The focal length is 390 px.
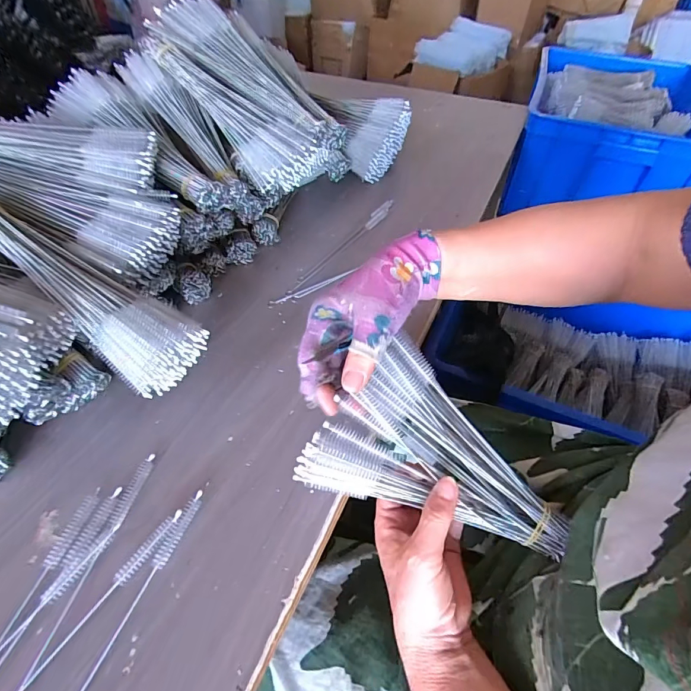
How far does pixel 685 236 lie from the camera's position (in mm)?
242

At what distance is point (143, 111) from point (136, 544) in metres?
0.49

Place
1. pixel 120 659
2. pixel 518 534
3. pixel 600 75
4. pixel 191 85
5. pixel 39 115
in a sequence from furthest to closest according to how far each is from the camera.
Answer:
pixel 600 75 → pixel 191 85 → pixel 39 115 → pixel 518 534 → pixel 120 659

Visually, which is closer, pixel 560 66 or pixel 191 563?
pixel 191 563

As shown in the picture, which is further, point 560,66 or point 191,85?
point 560,66

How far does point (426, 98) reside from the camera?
0.94 meters

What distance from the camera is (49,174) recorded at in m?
0.38

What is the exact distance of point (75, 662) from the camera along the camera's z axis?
0.26 metres

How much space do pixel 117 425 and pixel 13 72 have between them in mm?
598

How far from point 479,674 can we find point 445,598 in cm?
4.8

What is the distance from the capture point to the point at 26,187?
36.8 centimetres

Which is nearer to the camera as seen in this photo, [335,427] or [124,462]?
[335,427]

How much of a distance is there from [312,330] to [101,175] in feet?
0.92

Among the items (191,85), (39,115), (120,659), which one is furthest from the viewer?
(191,85)

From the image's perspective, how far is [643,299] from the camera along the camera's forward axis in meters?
0.30

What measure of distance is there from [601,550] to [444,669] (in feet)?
0.43

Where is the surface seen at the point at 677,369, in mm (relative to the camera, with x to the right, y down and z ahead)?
(671, 47, 777)

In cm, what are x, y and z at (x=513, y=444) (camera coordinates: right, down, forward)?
(18.5, 10.8, 43.1)

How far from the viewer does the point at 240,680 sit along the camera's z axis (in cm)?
25.1

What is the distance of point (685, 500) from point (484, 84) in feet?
8.00

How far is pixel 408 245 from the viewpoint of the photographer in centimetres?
30.3

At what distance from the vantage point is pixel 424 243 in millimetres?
306

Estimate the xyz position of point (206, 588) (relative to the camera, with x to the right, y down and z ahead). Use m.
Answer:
(-0.097, 0.169, 0.284)
